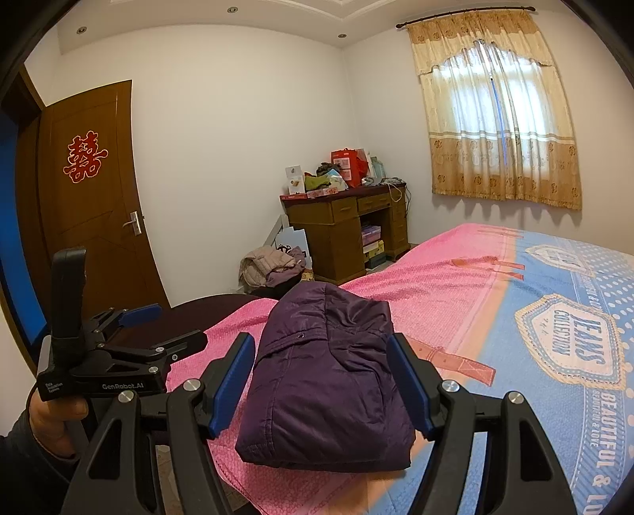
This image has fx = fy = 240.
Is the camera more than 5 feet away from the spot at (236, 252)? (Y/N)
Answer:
Y.
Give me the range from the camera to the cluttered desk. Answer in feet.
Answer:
6.0
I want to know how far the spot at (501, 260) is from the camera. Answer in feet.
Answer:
2.2
